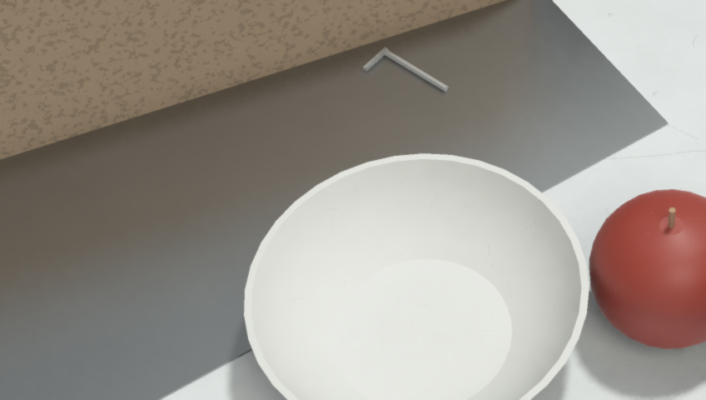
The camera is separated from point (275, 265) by 71.0 cm.
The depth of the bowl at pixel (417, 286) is 72.6 cm.
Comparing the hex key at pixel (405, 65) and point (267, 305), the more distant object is the hex key at pixel (405, 65).
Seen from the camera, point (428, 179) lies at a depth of 72.9 cm.
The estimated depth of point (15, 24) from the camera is 74.3 cm.
